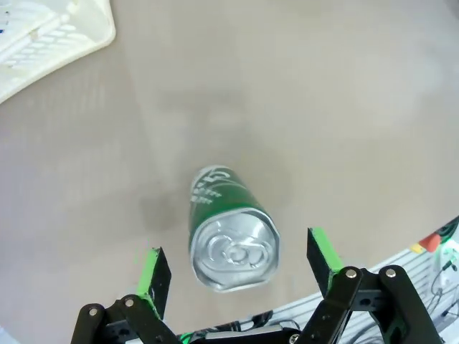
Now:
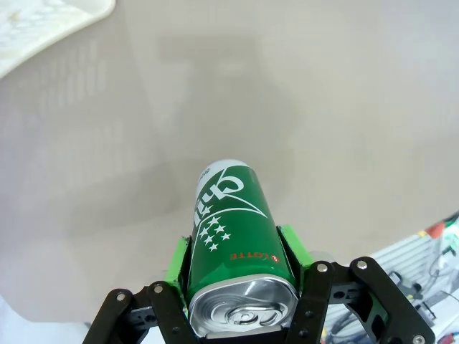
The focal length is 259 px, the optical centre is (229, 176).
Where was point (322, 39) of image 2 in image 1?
[299, 61]
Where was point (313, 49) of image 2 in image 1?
[291, 70]
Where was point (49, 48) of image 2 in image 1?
[56, 71]
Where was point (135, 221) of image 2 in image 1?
[131, 237]
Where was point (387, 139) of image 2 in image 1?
[369, 151]
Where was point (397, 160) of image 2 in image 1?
[382, 172]
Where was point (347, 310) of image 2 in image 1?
[350, 337]
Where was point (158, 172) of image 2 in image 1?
[152, 188]
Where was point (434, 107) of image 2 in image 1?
[414, 118]
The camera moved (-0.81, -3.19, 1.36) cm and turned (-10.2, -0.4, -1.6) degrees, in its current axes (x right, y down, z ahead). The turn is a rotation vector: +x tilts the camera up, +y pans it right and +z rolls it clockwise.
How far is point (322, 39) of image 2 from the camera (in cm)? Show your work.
Same point in image 1: (299, 61)
Lens distortion: too large to triangulate
Estimated depth ~ 20.7 cm
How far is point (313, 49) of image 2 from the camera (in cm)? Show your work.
Same point in image 1: (291, 70)
Lens distortion: too large to triangulate
Estimated depth ~ 21.0 cm
